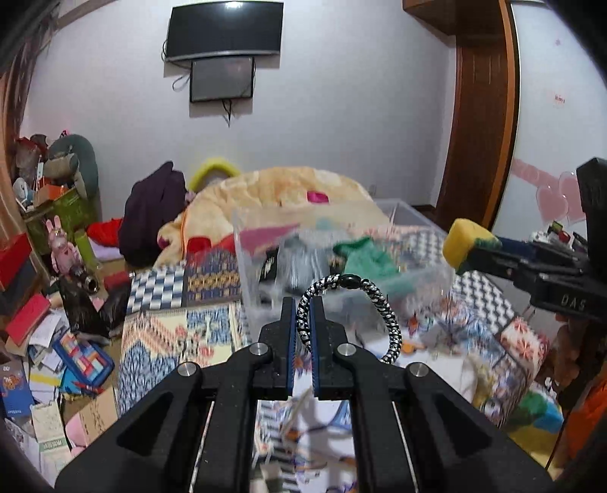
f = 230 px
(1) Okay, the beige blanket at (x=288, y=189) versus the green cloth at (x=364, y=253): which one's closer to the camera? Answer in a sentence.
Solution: Between the beige blanket at (x=288, y=189) and the green cloth at (x=364, y=253), the one that comes first in depth is the green cloth.
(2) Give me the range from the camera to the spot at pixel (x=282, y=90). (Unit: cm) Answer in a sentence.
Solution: The range from the camera to the spot at pixel (x=282, y=90) is 131.3 cm.
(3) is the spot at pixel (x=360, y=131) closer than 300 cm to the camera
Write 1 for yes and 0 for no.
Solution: 1
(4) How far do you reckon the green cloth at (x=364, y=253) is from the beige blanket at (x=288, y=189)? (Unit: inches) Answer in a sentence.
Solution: The estimated distance from the beige blanket at (x=288, y=189) to the green cloth at (x=364, y=253) is 23.9 in.
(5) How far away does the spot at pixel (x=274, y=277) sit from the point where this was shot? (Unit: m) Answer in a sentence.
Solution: From the lens, the spot at pixel (x=274, y=277) is about 0.244 m away.
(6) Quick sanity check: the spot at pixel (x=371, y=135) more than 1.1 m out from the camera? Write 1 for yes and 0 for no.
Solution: 1
